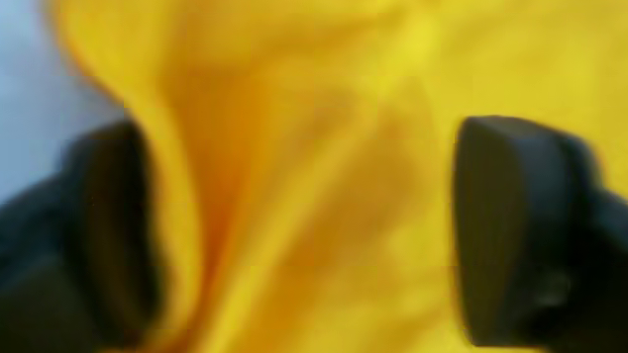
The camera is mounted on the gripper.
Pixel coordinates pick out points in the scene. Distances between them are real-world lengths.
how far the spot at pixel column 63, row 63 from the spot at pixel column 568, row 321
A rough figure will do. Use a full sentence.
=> As the crow flies, the spot at pixel column 63, row 63 to the spot at pixel column 568, row 321 is 12 centimetres.
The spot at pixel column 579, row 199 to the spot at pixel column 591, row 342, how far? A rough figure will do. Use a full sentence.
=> The spot at pixel column 579, row 199 and the spot at pixel column 591, row 342 are 2 centimetres apart.
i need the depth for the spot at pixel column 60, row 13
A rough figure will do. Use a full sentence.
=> The spot at pixel column 60, row 13 sits 12 centimetres from the camera.
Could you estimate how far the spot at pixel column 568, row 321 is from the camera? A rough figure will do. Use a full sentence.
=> The depth of the spot at pixel column 568, row 321 is 8 centimetres.
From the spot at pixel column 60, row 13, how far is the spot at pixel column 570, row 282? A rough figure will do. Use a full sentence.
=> distance from the spot at pixel column 60, row 13 to the spot at pixel column 570, row 282 is roughly 12 centimetres
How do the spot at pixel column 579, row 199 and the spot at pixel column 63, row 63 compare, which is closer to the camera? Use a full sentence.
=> Of the spot at pixel column 579, row 199 and the spot at pixel column 63, row 63, nearest the camera position is the spot at pixel column 579, row 199.
